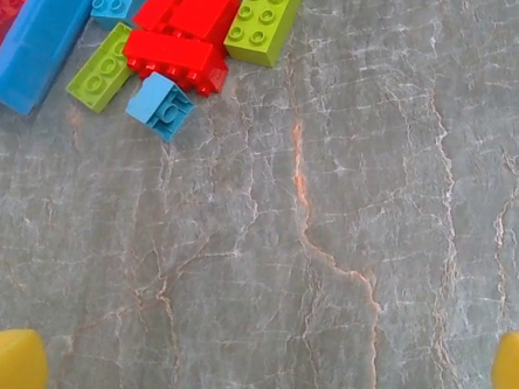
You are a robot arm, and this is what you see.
Which of the yellow-green brick located at (269, 8) or the small light blue plastic brick located at (159, 104) sits with a smaller gap to the image's lower border?
A: the yellow-green brick B: the small light blue plastic brick
B
From the camera's viewpoint, should the small light blue plastic brick located at (159, 104) be moved right or left to close the sideways gap to the yellow-green brick located at (269, 8)?
A: left B: right
B
With zero at the image's left edge, would a horizontal ruler reading at the yellow-green brick located at (269, 8) exceed one at the small light blue plastic brick located at (159, 104)?
A: no B: yes
B
